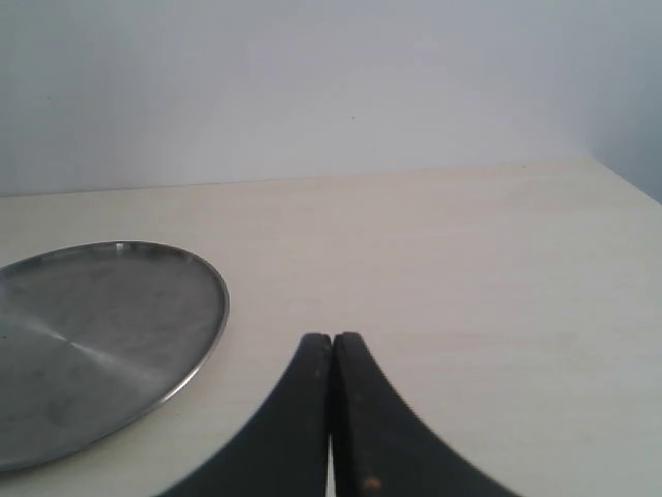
Tell me by how much the spot at pixel (x=597, y=121) is farther from the camera than the spot at pixel (x=463, y=235).
By about 6.0 in.

Okay, the spot at pixel (x=138, y=320) versus the spot at pixel (x=585, y=418): which one's closer to the camera?
The spot at pixel (x=585, y=418) is closest.

Estimate the distance between the camera and the spot at pixel (x=48, y=422).
Estimated at 14.6 in.

How far off is the spot at pixel (x=34, y=257) from whoever took this picture?
21.9 in, roughly.

What distance separates the spot at pixel (x=31, y=187) from the camera?
I'd estimate 29.1 in.

